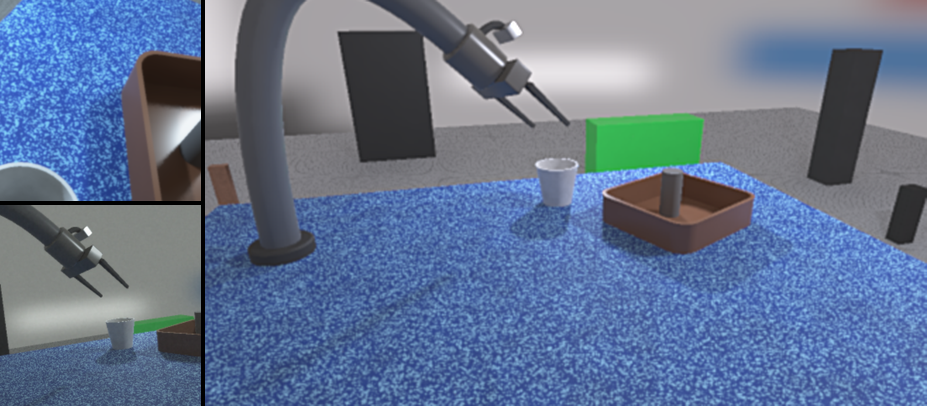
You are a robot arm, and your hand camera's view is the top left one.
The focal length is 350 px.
As far as I can tell, the surface at [136, 50] is 478 mm from the camera.
A string stretched from the surface at [58, 7] to the surface at [49, 20] would measure 31 mm.
Of the surface at [133, 170] and the surface at [64, 26], the one in front from the camera's view is the surface at [133, 170].
The 3D distance between the surface at [64, 26] and the surface at [133, 170] comes to 223 mm.
